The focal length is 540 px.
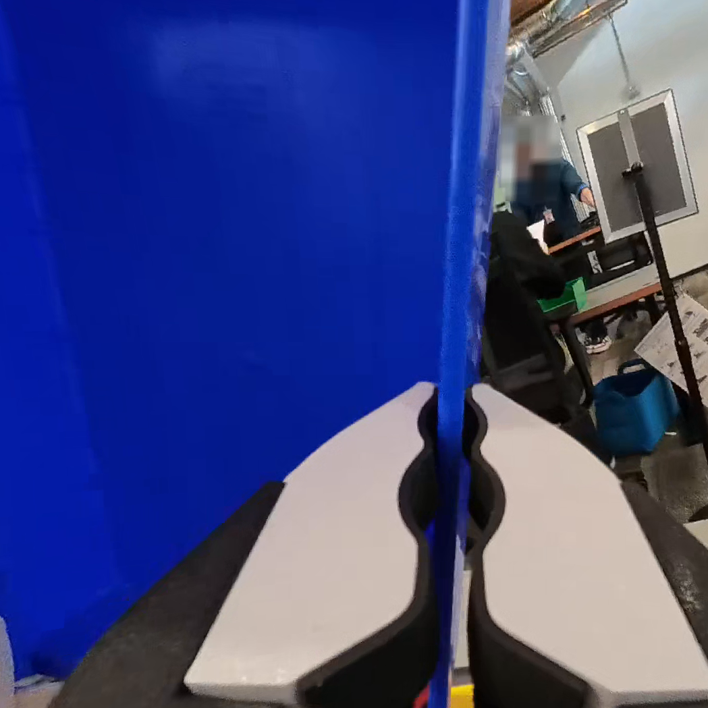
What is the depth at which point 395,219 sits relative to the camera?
20.2cm

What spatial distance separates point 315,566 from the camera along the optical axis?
0.252 ft

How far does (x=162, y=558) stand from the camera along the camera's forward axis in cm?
26.6

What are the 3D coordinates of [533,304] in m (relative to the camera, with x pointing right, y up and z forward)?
(0.532, 0.129, 1.543)

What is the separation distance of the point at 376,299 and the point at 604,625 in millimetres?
158

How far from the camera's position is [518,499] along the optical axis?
0.278 feet

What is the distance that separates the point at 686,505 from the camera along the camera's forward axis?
159.9 centimetres

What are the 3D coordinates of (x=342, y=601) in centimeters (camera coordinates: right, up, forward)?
(-0.1, -3.4, 7.0)

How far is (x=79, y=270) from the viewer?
0.253 m

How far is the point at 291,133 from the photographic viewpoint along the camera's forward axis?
8.37 inches

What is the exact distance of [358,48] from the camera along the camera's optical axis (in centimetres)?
20.0

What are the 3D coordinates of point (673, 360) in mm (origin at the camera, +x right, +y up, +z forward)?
(1268, -35, 1963)

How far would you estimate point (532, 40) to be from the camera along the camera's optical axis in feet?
17.133
